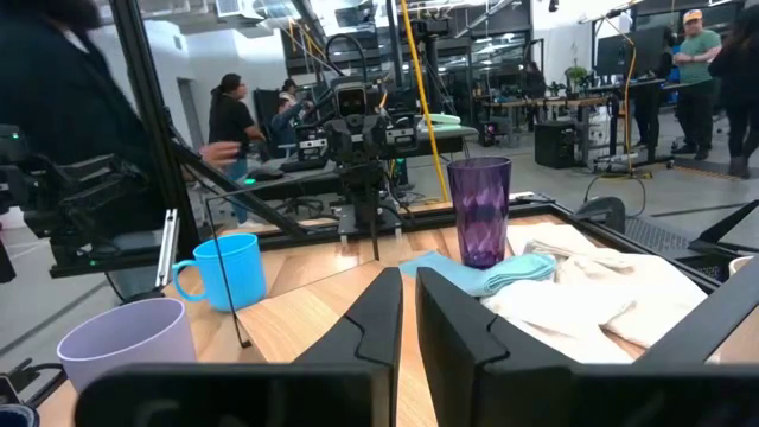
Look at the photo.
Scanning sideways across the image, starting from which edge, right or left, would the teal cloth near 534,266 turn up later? Left.
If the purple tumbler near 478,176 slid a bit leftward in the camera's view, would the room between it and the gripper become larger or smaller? Smaller.
